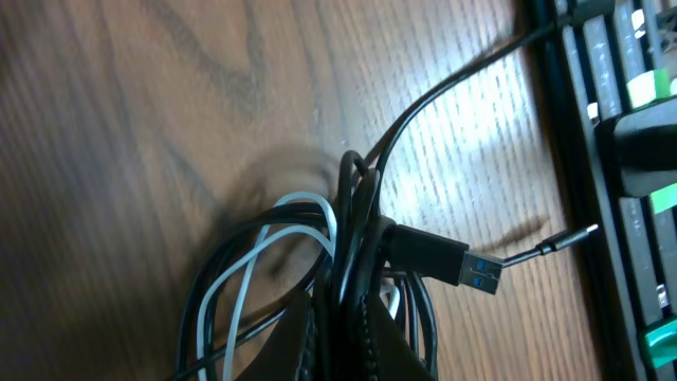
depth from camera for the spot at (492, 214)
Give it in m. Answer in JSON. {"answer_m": 0.20}
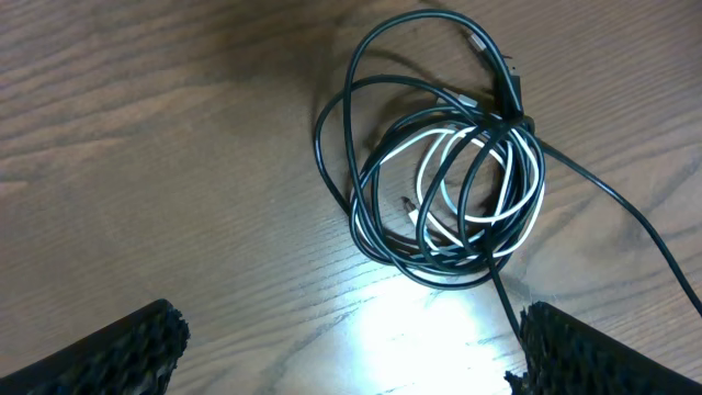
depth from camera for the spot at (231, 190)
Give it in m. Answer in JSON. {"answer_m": 0.25}
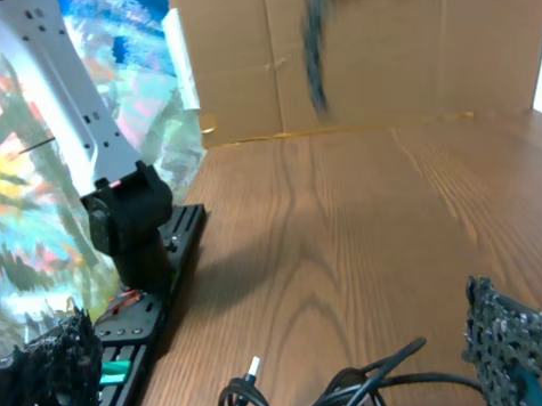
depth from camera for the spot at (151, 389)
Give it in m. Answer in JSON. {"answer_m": 0.36}
